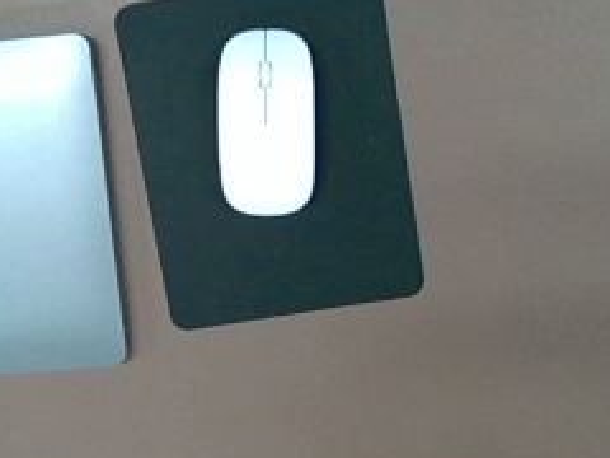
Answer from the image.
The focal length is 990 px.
**Question:** What is the depth value of the mouse at <265, 69> (cm)?
**Answer:** 58.8

**Question:** how long is the mouse at <265, 69> actually, not in the image
I need it in cm.
**Answer:** 11.2

**Question:** Teleop here, how wide is the mouse at <265, 69> so I can set the jaws (cm)?
**Answer:** 5.8

